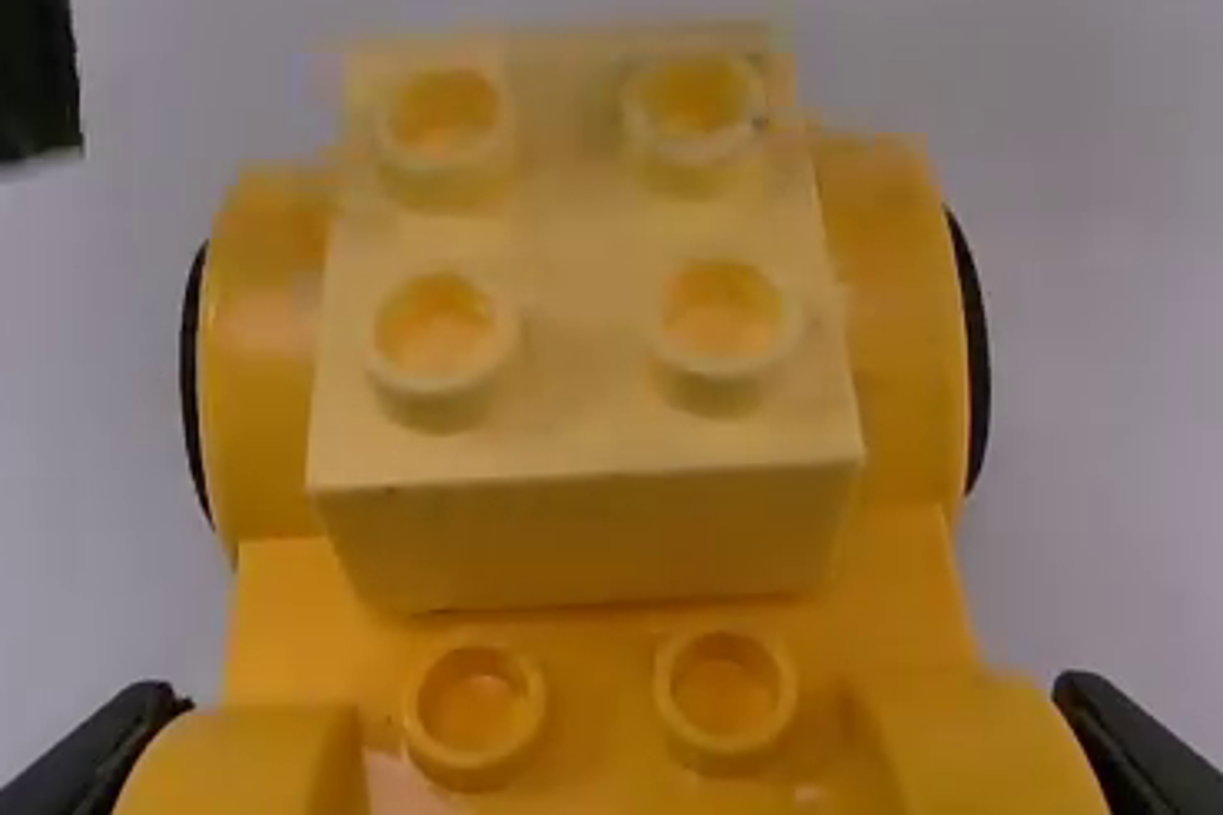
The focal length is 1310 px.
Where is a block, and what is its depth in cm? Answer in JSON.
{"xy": [584, 399], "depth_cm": 8.0}
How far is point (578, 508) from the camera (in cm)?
8.0
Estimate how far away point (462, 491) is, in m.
0.078
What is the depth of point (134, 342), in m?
0.128
